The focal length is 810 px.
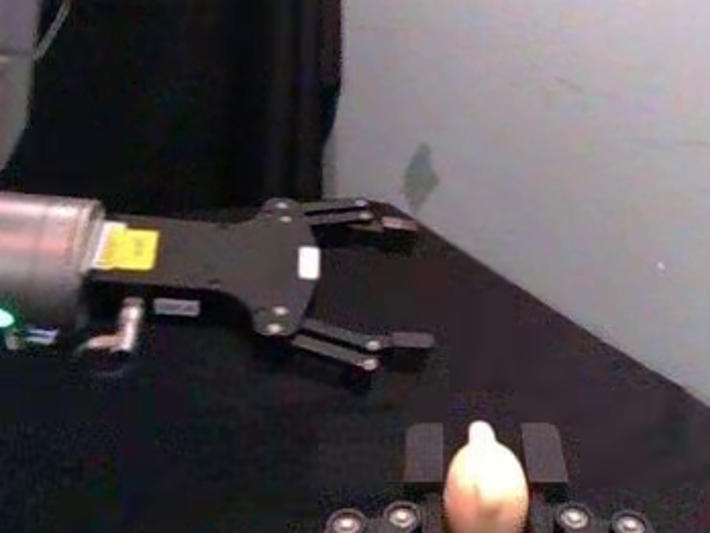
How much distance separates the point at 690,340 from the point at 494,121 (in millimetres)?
271

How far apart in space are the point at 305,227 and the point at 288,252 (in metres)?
0.020

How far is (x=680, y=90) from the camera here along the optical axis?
0.512m

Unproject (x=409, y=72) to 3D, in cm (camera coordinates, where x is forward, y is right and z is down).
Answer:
(83.2, 5.7, -20.4)

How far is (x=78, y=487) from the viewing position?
1.482 ft

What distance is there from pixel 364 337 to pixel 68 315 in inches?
4.90

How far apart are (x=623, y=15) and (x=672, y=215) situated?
14.9 centimetres

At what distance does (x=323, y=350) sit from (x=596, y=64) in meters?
0.359

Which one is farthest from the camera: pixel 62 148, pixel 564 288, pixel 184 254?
pixel 62 148

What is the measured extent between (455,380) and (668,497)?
16.1 centimetres

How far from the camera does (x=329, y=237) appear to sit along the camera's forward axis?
40.3 cm

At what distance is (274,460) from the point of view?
0.473 m

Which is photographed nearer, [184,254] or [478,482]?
[478,482]

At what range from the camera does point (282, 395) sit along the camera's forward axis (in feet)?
1.738

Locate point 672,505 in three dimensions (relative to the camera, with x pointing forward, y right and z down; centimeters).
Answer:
(42.8, 17.1, 12.9)

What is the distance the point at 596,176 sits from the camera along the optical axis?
23.52 inches

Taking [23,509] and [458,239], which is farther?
[458,239]

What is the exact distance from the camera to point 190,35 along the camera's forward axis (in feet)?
3.161

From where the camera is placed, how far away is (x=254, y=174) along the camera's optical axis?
103.0cm

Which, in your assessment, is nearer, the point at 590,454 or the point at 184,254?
the point at 184,254

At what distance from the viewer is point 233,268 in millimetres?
362

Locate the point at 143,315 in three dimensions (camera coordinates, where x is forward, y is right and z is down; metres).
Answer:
(0.356, -0.089, 0.020)

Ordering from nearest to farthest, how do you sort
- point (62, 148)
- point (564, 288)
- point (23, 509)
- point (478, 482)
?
point (478, 482) → point (23, 509) → point (564, 288) → point (62, 148)
